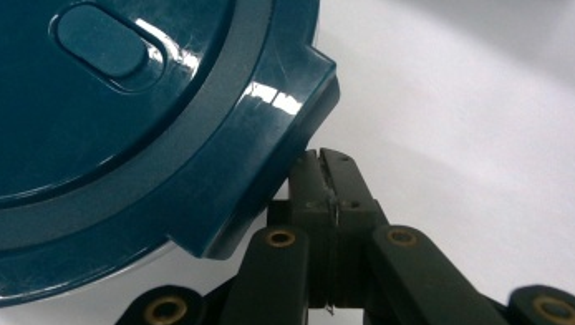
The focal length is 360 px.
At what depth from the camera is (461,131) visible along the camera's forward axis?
14.7 centimetres

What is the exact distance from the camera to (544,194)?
142mm

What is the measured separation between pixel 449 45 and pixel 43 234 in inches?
6.27

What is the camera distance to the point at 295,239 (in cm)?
7.1

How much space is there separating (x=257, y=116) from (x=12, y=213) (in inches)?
2.37

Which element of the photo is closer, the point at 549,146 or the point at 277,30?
the point at 277,30

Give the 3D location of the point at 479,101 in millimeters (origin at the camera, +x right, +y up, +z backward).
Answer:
(80, 25, -149)

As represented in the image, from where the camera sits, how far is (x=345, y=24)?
0.157 metres

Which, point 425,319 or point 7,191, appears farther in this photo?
point 7,191

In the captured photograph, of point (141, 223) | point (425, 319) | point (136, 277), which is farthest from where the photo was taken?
point (136, 277)

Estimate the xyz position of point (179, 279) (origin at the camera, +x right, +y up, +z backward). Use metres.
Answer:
(-0.040, -0.043, -0.133)

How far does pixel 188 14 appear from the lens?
9.0cm

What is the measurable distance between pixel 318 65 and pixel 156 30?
0.042m

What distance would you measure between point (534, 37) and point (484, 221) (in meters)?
0.084

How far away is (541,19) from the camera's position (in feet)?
0.510

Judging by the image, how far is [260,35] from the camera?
8.6 centimetres

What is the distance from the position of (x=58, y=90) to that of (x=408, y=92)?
125 mm

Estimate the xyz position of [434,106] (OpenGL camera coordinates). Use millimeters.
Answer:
(61, 23, -149)

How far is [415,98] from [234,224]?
0.340 ft

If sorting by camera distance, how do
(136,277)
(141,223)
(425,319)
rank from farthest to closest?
1. (136,277)
2. (141,223)
3. (425,319)

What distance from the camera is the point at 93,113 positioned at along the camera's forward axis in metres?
0.086

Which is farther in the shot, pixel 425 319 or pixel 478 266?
pixel 478 266

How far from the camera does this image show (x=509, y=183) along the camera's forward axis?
0.143 meters
